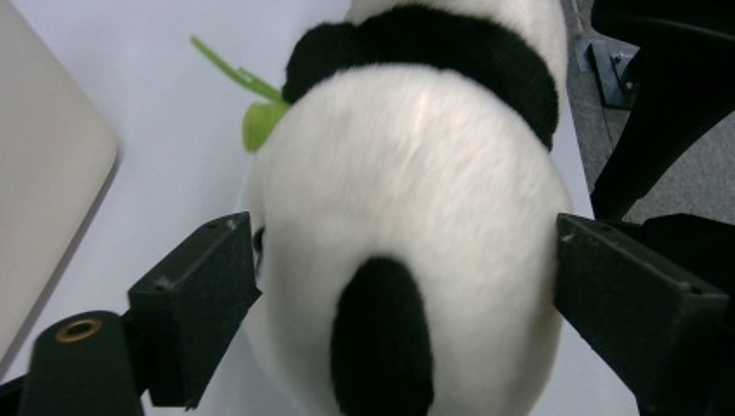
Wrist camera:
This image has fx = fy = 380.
Is pixel (392, 364) nearer to the point the photo was taken from than pixel (101, 63)? Answer yes or no.

Yes.

Camera-to-pixel (657, 73) range? Reply in plain English.

From the look of it, pixel (657, 73) is 32.4 cm from the camera.

Camera distance of pixel (638, 238)? Reply in plain English.

Pixel (638, 238) appears at a camera distance of 35.8 cm.

Compute the depth of pixel (479, 271) in camera coordinates. Reply in plain English.

The range from the camera to pixel (479, 271) is 10.1 cm.

Say the depth of pixel (236, 146). Reply in plain English.

From the lens, pixel (236, 146) is about 25.7 cm away.

Can you tell how far pixel (678, 56) is from the camera? Reply in plain English.

The distance from the camera to pixel (678, 56) is 29.5 cm.

